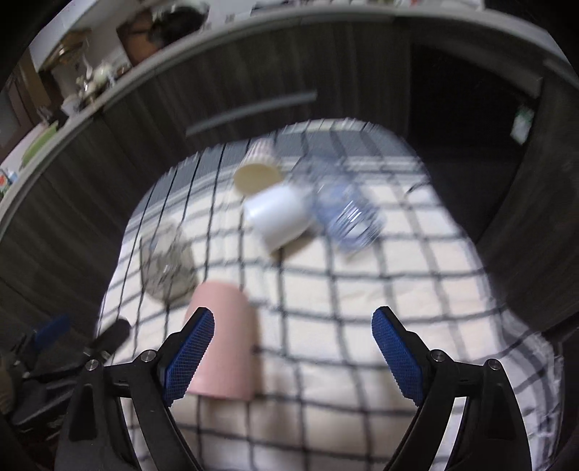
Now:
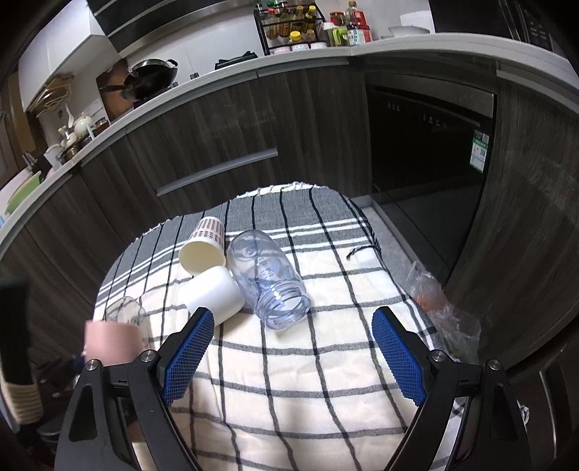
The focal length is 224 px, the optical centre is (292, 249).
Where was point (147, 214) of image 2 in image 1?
[174, 155]
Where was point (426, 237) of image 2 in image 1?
[460, 197]
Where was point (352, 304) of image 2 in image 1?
[416, 235]
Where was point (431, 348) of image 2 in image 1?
[486, 287]
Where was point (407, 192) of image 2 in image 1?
[445, 151]
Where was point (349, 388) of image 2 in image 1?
[418, 316]
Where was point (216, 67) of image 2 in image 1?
[253, 13]
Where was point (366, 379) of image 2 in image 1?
[433, 309]
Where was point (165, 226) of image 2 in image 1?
[204, 158]
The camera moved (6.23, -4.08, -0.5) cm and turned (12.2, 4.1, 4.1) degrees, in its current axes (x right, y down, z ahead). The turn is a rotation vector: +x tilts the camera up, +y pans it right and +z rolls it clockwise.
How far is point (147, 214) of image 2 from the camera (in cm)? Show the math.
Match in image 1: (174, 155)
Lens distortion: too large to triangulate
Depth ≈ 94.4 cm
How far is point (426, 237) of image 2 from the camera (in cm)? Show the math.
Match in image 1: (460, 197)
Lens distortion: too large to triangulate
Depth ≈ 64.6 cm
